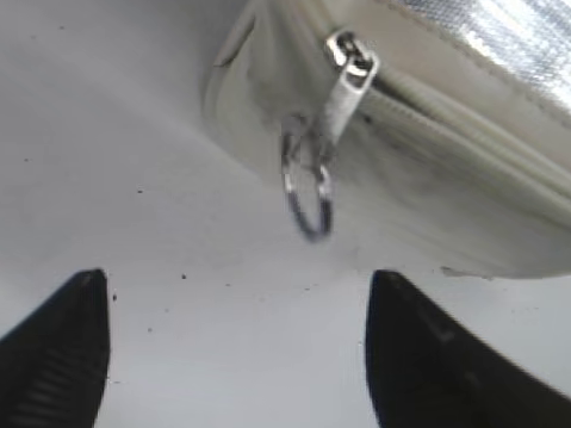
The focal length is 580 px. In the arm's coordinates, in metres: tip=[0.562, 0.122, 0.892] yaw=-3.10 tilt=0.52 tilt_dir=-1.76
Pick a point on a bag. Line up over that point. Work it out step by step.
Bag: pixel (413, 55)
Where the gripper would land: (192, 271)
Gap right in the image ≈ 0.034 m
Gap up in the image ≈ 0.053 m
Image right, in the arm's axes = (cos(yaw), sin(yaw)) = (cos(-3.10), sin(-3.10)) = (-0.999, -0.042)
Image up, in the arm's axes = (-sin(yaw), cos(yaw)) = (0.042, -0.999)
Move = gap right × image right + gap up × image up = 0.034 × (-0.999, -0.042) + 0.053 × (0.042, -0.999) = (-0.032, -0.054) m
Goal = tip + move = (0.562, 0.122) + (-0.032, -0.054) = (0.530, 0.068) m
Length of the move = √((-0.032)² + (-0.054)²) = 0.063 m
Lined up to begin with (within 0.02 m)? 0.063 ≥ 0.02, so no
